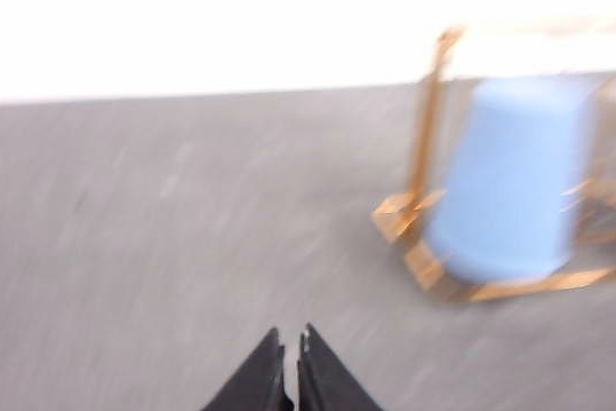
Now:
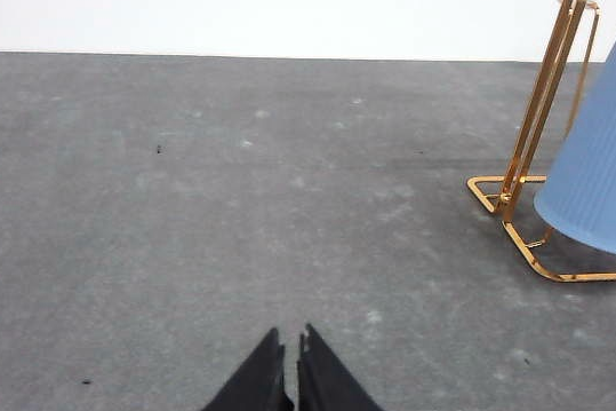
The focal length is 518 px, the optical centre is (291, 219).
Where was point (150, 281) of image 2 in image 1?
[80, 341]
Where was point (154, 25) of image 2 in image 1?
[65, 70]
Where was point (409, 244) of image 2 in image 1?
[326, 276]
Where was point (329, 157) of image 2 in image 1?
[249, 195]
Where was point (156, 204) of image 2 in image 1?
[80, 260]
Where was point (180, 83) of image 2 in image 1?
[95, 127]
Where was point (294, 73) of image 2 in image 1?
[210, 110]
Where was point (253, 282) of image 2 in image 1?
[182, 330]
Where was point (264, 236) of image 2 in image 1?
[190, 282]
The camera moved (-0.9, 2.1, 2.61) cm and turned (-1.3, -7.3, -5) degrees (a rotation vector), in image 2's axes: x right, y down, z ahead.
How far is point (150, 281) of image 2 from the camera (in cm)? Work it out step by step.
Same point in image 1: (80, 341)
Lens distortion: small
Without the rotation = (80, 341) rotated by (1.3, 7.3, 5) degrees = (146, 309)
Parallax in y = 309 - 281 = 28 px
Pixels from centre = 309 - 219 = 90 px
Depth = (focal length × move down - pixels from centre × move ahead) / parallax = (518 × 2.1 - 90 × 2.61) / 28 = (1087.8 - 234.9) / 28 = 852.9 / 28 = 30.5 cm
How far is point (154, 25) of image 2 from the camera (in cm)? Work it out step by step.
Same point in image 1: (65, 70)
Lens distortion: small
Without the rotation = (65, 70) rotated by (1.3, 7.3, 5) degrees = (152, 48)
Parallax in y = 48 - 25 = 23 px
Pixels from centre = 48 - 219 = -171 px
Depth = (focal length × move down - pixels from centre × move ahead) / parallax = (518 × 2.1 - (-171) × 2.61) / 23 = (1087.8 - (-446.31)) / 23 = 1534.11 / 23 = 66.7 cm
